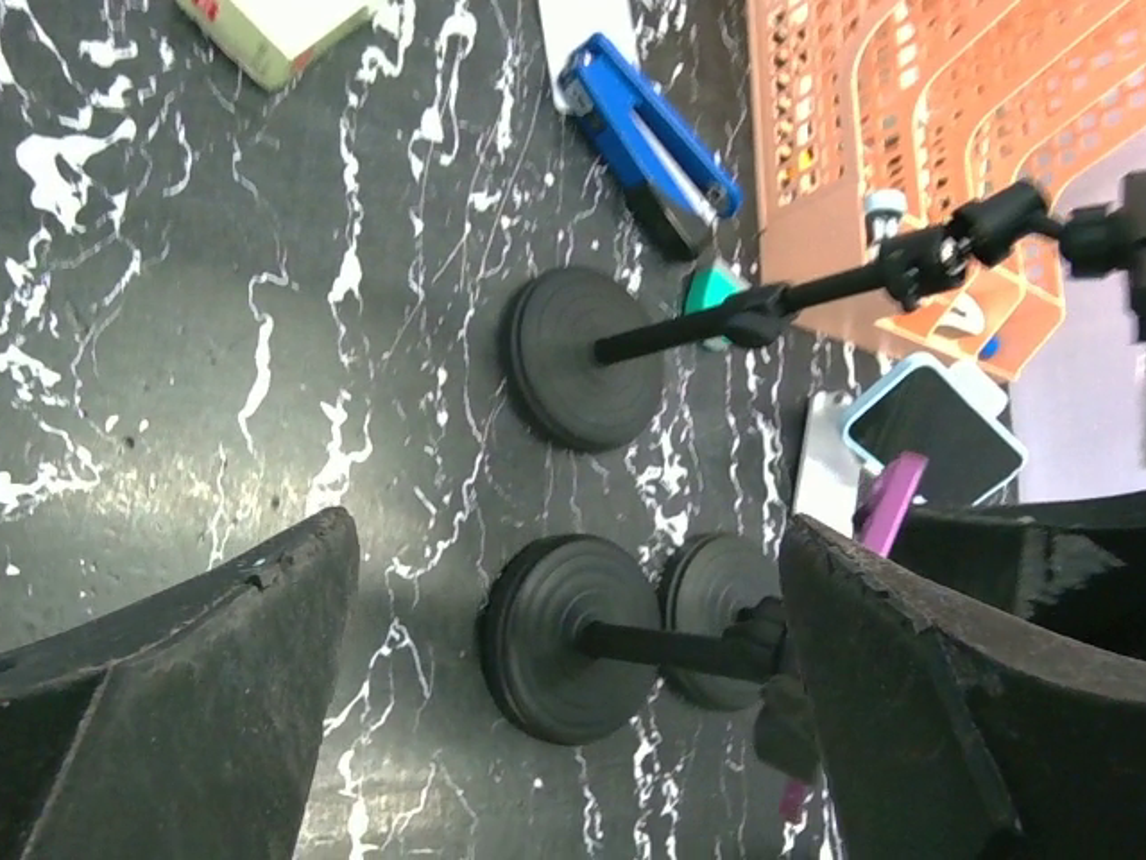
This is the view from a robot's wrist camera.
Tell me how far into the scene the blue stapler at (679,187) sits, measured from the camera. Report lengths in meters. 0.509
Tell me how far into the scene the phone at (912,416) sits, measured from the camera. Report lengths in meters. 0.507
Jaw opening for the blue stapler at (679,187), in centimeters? 5.7
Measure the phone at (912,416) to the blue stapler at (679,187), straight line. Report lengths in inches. 8.5
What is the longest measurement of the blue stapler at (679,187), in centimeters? 14.0
